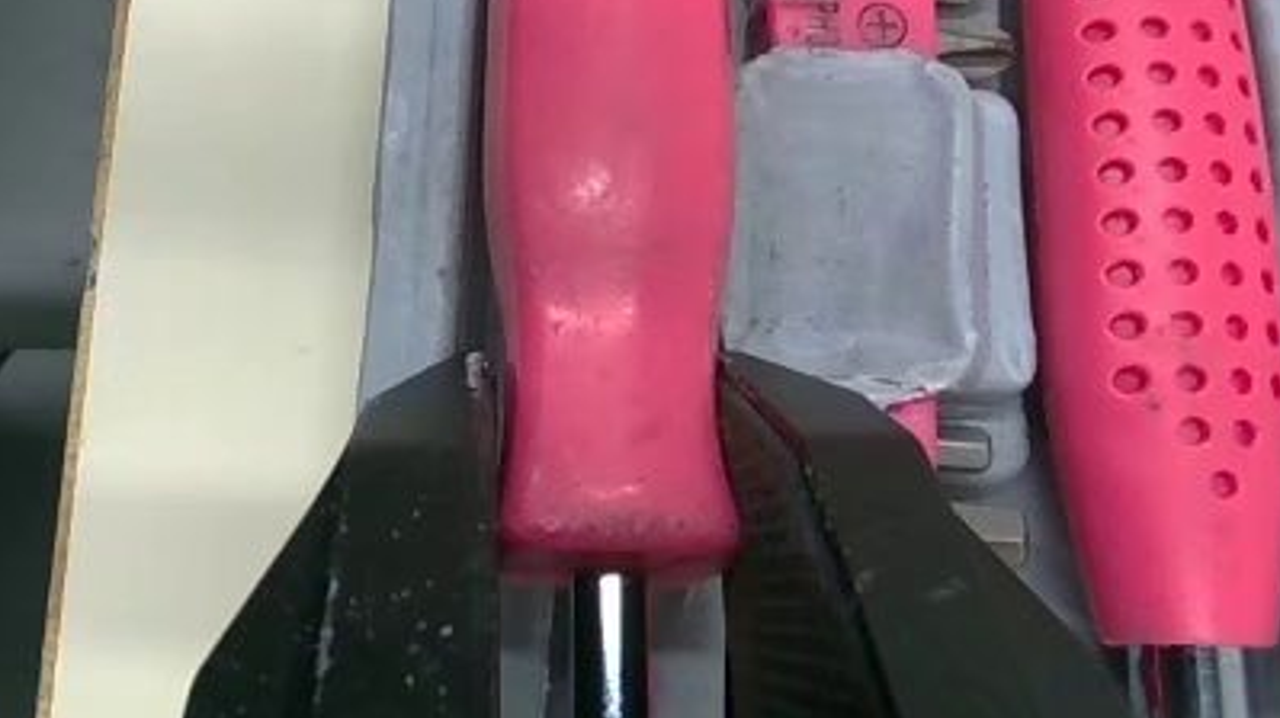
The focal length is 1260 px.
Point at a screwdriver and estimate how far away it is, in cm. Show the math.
Position in the image: (607, 251)
Endpoints: (503, 350), (715, 347)
Apparent span = √((715 - 503)² + (350 - 347)²) = 212 px
Actual span ≈ 1.6 cm
Distance = focal length · actual span / apparent span = 1260 · 1.6 / 212 = 9.5 cm
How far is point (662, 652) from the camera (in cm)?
10.2
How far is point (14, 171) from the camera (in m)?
0.24
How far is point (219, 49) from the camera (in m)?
0.14
